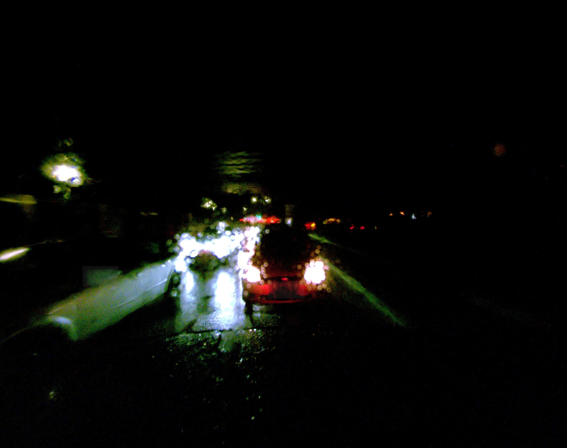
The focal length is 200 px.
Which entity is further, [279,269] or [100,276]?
[279,269]

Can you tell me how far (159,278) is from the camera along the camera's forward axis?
12.5 ft

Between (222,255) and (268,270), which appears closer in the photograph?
(268,270)

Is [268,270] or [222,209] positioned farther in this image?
[222,209]

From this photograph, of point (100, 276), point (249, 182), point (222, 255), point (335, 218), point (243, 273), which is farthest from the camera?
point (335, 218)

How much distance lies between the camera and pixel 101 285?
2485 mm

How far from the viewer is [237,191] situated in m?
20.8

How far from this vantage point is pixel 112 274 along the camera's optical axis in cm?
268

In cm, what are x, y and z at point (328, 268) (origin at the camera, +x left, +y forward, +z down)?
(-151, 686, 147)

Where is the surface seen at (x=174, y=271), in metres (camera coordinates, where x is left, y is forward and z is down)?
(2.42, 4.39, 0.99)

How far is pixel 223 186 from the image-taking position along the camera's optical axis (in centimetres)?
1771

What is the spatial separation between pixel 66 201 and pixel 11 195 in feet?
3.84

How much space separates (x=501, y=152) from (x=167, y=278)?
5.93 meters

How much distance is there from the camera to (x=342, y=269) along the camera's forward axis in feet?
21.1

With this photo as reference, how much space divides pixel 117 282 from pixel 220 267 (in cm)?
533

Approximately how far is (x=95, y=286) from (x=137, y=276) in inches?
34.3

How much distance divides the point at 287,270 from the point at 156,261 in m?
2.62

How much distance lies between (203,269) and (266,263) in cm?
508

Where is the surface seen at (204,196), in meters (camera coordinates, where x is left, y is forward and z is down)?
(9.53, 23.69, -3.52)

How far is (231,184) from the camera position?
16.8 m

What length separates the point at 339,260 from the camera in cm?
807

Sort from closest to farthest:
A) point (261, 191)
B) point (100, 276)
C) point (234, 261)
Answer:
point (100, 276) < point (234, 261) < point (261, 191)

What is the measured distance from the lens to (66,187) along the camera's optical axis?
4.86 m
